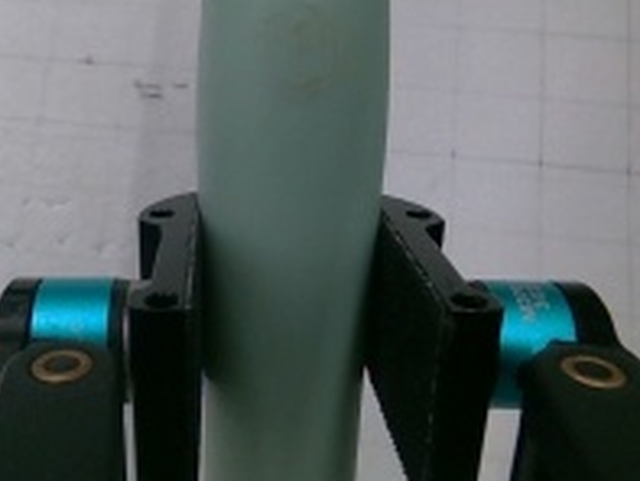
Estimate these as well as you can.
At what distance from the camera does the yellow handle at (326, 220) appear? I don't see a yellow handle.
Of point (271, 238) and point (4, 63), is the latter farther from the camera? Yep
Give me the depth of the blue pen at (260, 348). I'd need a view that shows the blue pen, and this one doesn't.
